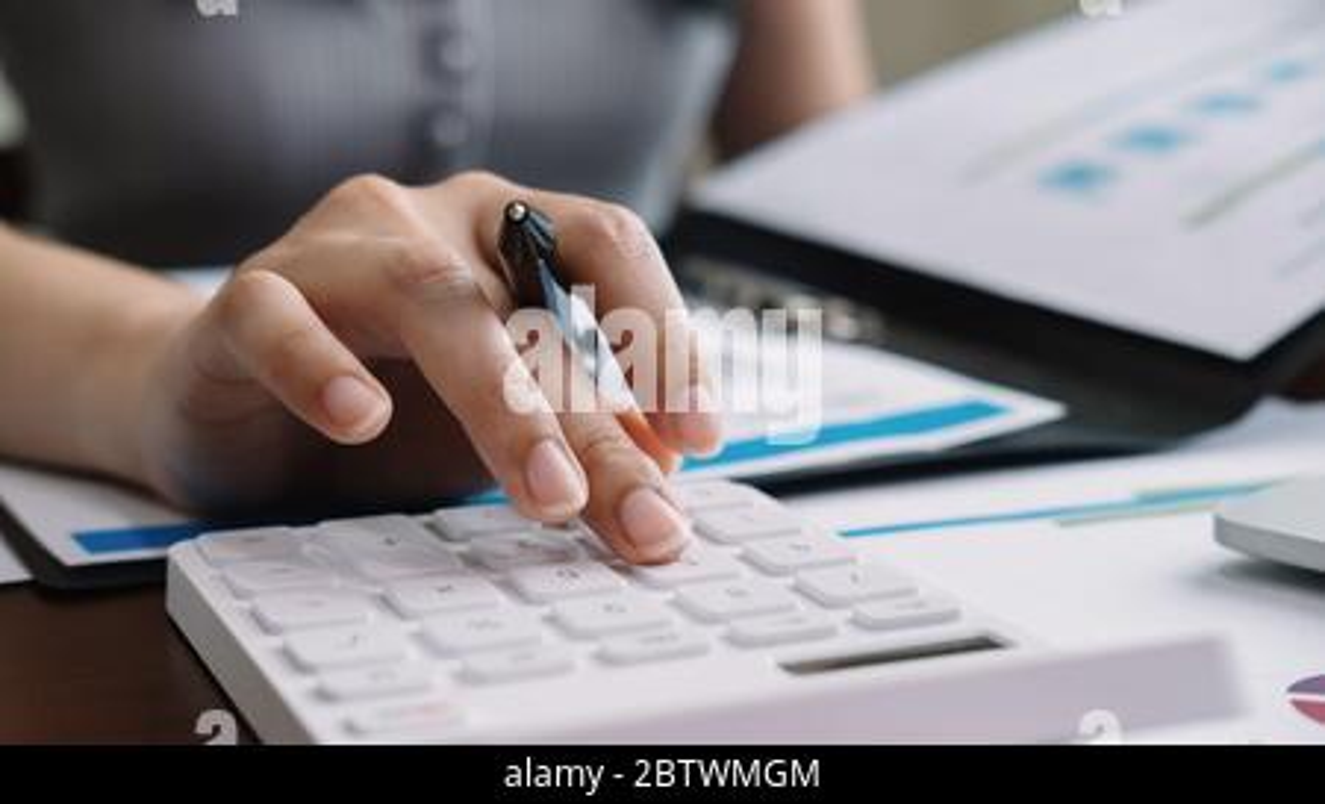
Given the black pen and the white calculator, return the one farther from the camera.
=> black pen
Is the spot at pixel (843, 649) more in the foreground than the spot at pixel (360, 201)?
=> yes
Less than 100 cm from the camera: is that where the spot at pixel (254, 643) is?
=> yes
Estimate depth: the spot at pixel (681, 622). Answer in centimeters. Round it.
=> 54
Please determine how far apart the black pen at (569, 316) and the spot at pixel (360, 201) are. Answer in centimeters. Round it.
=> 7
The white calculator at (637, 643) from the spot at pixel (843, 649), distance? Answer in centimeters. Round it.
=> 4
